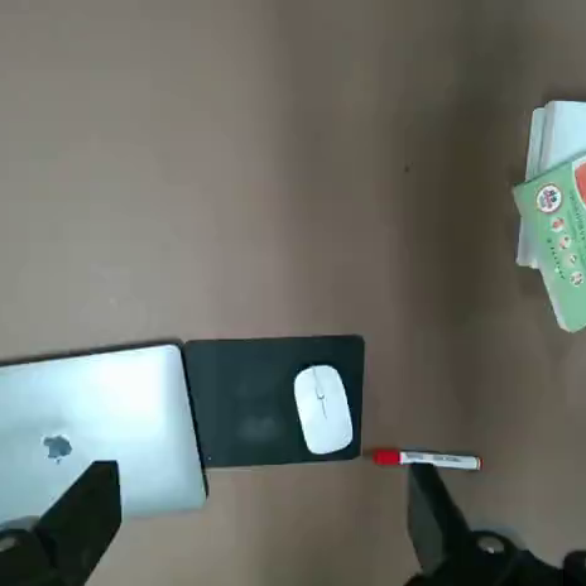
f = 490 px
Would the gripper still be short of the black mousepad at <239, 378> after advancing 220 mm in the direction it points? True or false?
true

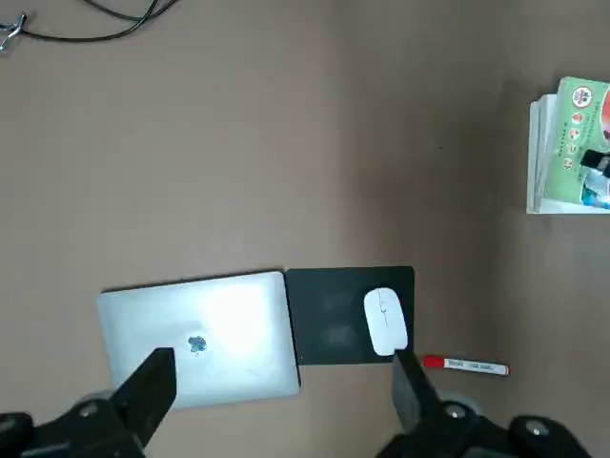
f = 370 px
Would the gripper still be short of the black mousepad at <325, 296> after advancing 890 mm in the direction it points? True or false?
false

